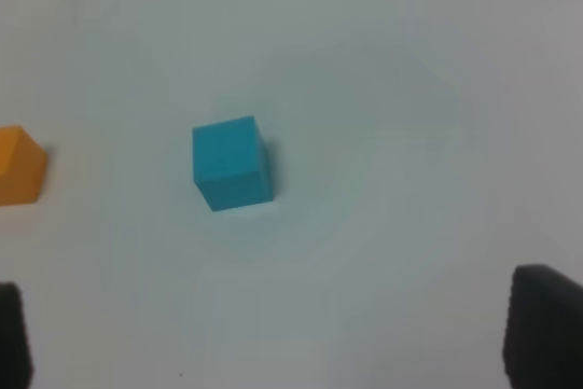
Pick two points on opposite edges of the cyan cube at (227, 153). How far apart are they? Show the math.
Actual span ≈ 5.3 cm
Edge pixels: (221, 122), (238, 207)
Span in pixels = √((238 - 221)² + (207 - 122)²) = 87 px
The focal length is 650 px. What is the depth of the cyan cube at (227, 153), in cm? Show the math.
Depth = focal length × actual span / span in pixels = 650 × 5.3 / 87 = 39.6 cm
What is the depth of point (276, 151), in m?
0.415
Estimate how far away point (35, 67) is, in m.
0.509
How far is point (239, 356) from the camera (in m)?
0.347
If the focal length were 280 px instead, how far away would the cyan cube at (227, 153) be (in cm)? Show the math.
Depth = focal length × actual span / span in pixels = 280 × 5.3 / 87 = 17.1 cm
